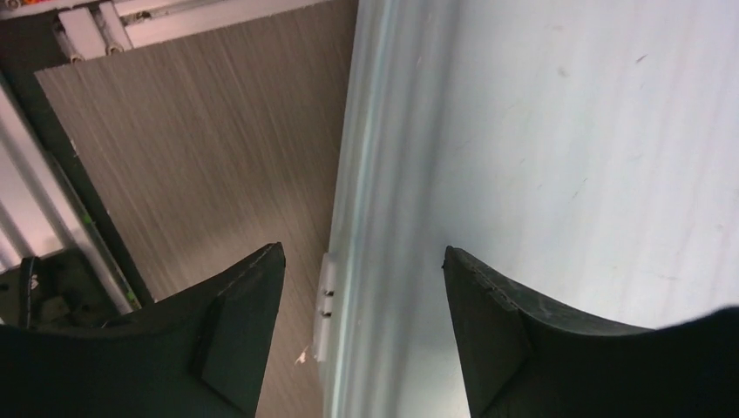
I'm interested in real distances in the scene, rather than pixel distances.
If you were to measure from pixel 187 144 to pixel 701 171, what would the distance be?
349 millimetres

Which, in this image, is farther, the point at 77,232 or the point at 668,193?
the point at 77,232

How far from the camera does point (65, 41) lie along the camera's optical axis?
0.295 meters

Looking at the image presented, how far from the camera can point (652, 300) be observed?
0.179 metres

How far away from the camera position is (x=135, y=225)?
0.322 m

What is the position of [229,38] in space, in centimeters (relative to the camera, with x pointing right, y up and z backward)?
(-11.9, 14.5, -31.7)

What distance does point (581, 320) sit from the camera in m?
0.078

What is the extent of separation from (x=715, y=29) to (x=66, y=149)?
418 mm

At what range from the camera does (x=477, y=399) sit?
0.350 feet

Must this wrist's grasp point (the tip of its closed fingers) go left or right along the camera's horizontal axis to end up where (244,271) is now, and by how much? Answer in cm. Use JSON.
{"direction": "left", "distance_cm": 3.5}

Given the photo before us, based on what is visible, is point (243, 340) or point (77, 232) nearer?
point (243, 340)

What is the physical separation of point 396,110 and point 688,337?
0.499 ft

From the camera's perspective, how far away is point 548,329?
6.8cm

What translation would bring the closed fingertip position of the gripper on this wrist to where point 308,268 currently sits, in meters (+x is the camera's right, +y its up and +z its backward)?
(-0.057, -0.041, -0.228)

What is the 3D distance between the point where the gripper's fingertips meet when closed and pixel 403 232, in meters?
0.029

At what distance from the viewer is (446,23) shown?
0.499 feet

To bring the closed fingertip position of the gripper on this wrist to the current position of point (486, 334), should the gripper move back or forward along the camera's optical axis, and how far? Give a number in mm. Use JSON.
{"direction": "back", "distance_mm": 52}

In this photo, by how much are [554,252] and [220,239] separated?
287mm

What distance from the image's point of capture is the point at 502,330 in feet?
0.281

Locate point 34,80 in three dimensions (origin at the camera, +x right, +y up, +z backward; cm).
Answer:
(-25.9, 10.0, -28.9)

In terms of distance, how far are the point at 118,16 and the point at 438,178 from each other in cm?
31.7

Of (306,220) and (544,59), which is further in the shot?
(306,220)

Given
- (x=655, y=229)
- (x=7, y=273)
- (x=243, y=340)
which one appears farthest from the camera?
(x=7, y=273)

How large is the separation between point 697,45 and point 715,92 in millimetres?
25

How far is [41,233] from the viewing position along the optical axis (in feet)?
0.977

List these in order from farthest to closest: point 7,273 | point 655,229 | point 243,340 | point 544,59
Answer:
1. point 7,273
2. point 655,229
3. point 544,59
4. point 243,340

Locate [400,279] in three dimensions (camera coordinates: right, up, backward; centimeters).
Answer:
(1.4, -3.2, -17.3)
